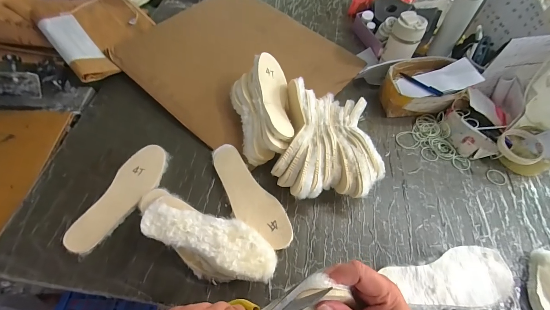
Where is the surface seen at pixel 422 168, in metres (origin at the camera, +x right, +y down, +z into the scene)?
(0.361, 0.032, 0.627)

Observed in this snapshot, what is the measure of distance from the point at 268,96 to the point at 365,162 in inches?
10.67

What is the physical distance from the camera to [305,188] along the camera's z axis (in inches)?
20.25

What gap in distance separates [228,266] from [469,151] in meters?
0.618

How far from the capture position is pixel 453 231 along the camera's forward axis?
54.7 centimetres

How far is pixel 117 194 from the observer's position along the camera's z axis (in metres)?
0.549

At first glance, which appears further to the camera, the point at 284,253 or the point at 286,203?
the point at 286,203

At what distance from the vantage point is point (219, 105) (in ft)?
2.290

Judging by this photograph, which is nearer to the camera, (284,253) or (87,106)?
(284,253)

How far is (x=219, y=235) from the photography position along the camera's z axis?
47.8 cm

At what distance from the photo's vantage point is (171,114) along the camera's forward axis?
2.239 ft

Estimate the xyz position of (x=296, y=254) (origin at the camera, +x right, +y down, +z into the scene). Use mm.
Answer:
(44, 201, 519)

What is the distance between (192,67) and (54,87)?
35.7 cm

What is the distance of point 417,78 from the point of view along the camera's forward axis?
68.1 cm

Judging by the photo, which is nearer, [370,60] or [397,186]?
[397,186]

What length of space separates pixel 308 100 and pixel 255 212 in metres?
0.289

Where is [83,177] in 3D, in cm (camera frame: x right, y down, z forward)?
(-43.5, 5.0, 58.3)

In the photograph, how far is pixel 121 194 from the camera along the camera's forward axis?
0.550 meters

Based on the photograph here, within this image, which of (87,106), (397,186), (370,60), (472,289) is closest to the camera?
(472,289)

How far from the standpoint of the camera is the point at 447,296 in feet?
1.521

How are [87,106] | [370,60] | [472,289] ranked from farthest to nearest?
[370,60] → [87,106] → [472,289]

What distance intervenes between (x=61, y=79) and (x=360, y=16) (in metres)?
0.895

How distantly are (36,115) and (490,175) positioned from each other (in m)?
1.151
